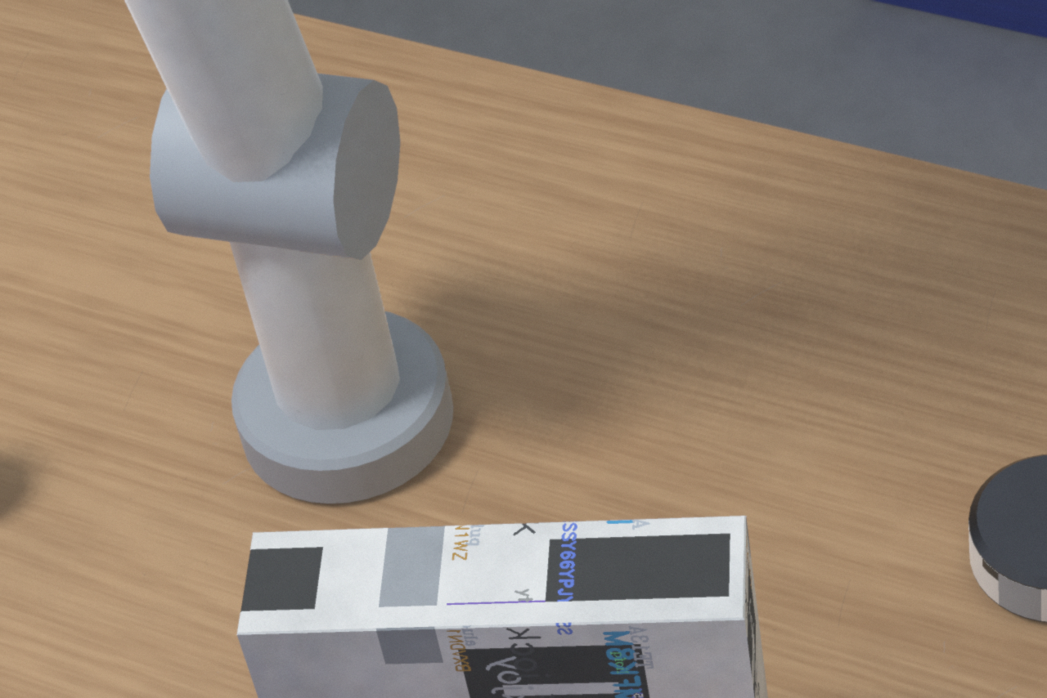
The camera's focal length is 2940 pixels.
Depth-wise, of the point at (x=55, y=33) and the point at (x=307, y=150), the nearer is the point at (x=307, y=150).
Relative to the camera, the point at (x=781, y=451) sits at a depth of 153 cm.
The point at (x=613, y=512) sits 152 cm from the camera.
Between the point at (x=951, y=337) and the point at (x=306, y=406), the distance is 35 cm.
